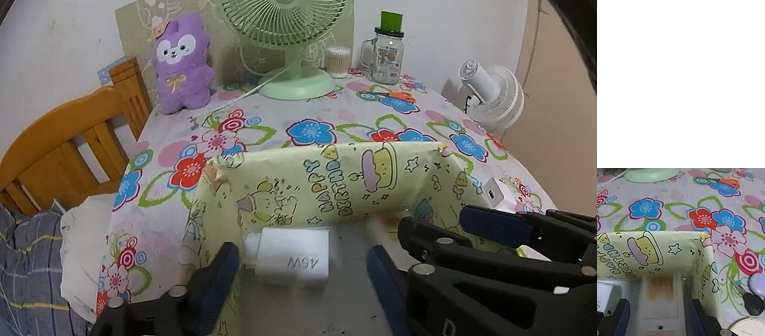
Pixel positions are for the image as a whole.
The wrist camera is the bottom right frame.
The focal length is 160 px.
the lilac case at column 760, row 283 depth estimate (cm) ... 21.4
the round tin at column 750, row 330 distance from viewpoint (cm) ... 17.7
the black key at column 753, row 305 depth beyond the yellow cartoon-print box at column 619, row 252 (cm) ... 4.1
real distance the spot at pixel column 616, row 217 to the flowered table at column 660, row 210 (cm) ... 9.4
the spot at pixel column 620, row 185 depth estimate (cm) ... 39.4
